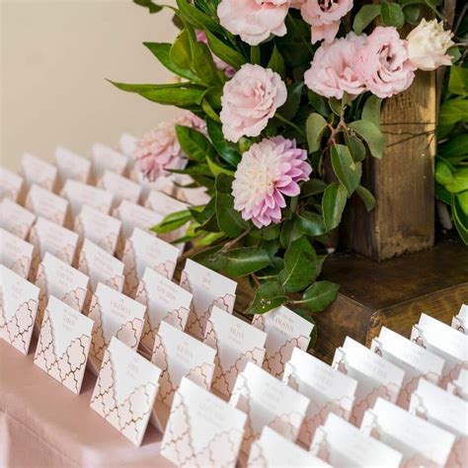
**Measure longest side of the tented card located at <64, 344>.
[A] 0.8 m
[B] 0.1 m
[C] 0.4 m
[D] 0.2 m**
[B] 0.1 m

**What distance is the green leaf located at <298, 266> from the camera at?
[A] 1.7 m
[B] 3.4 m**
[A] 1.7 m

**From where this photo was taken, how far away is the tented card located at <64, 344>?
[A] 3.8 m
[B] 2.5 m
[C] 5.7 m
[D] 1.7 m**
[D] 1.7 m

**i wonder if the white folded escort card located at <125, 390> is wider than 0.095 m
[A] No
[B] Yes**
[A] No

